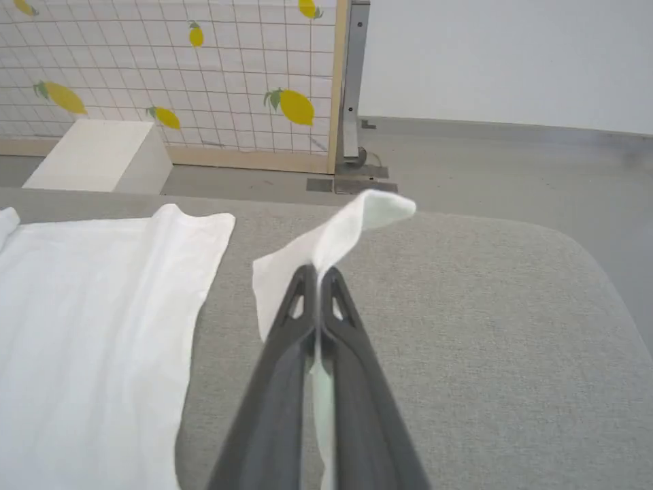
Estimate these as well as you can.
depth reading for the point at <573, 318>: 33.7 centimeters.
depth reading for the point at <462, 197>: 92.8 centimeters.
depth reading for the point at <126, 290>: 30.8 centimeters.
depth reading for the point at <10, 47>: 68.6 centimeters.
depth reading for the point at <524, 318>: 32.8 centimeters.
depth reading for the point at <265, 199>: 89.3 centimeters.
